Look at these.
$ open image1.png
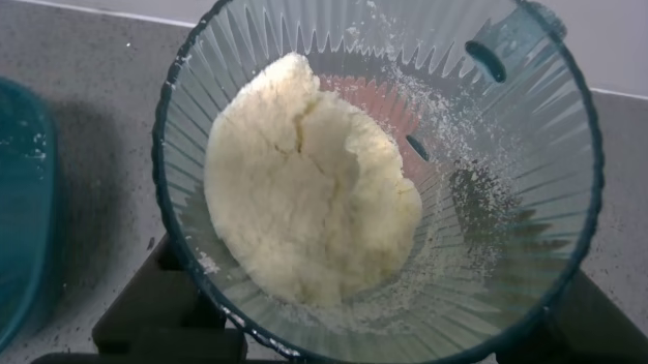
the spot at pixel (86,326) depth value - 0.25 m.
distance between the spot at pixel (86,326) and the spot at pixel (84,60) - 0.26 m.
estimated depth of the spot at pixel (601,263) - 0.34 m.
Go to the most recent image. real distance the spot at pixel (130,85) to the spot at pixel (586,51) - 0.51 m.
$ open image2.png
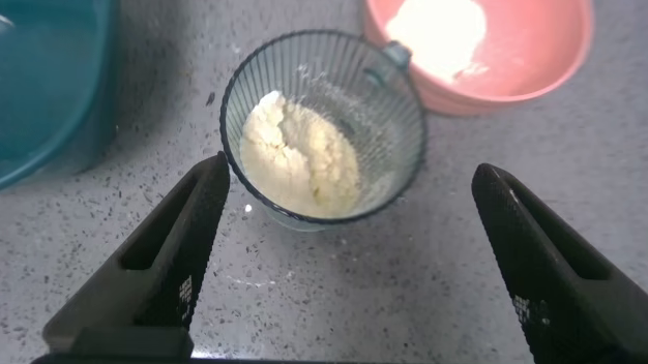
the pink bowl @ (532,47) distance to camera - 0.24 m.
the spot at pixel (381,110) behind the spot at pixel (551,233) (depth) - 0.08 m.
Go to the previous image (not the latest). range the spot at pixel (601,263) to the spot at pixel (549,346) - 0.36 m.
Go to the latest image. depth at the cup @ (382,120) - 0.16 m.
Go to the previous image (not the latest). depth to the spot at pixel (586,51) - 0.39 m.
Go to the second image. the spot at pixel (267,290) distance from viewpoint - 0.22 m.
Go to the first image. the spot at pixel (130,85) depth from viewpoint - 0.34 m.
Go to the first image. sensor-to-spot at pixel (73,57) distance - 0.35 m.
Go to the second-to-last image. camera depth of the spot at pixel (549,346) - 0.07 m.
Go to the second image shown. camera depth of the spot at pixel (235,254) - 0.22 m.
